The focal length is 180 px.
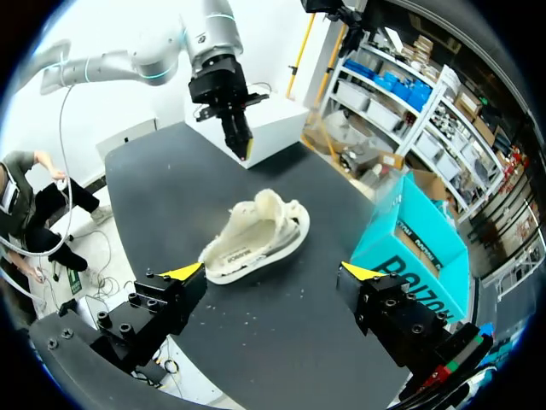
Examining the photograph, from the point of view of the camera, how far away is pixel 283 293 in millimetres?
330

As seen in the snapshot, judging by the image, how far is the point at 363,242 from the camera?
409 mm

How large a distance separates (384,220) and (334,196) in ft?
0.64

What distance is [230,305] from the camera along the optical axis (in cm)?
29.3

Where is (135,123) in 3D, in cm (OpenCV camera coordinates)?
(-84.9, -48.6, 77.7)

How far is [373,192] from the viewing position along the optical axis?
56.55 inches

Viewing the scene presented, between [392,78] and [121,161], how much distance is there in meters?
2.47

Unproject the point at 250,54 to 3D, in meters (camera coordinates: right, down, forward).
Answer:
(-0.232, -1.449, 1.305)

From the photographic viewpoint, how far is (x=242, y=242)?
13.69 inches

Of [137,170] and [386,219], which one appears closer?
[386,219]

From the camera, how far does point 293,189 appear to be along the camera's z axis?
51.9cm

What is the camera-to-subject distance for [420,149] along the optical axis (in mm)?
1491

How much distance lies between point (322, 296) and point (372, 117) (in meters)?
2.14

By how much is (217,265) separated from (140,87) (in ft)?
4.61

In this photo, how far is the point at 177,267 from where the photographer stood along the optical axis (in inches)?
12.19

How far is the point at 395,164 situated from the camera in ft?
5.11

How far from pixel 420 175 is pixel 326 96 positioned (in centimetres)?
157.4

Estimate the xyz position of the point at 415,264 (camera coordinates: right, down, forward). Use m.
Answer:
(0.286, 0.124, 0.265)

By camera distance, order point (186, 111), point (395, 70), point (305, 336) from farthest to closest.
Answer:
point (395, 70) → point (186, 111) → point (305, 336)

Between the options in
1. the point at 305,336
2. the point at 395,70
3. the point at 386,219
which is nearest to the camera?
the point at 305,336

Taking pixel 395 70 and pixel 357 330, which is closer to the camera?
pixel 357 330

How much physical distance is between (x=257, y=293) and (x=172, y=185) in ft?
1.12

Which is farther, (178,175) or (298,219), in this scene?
(178,175)
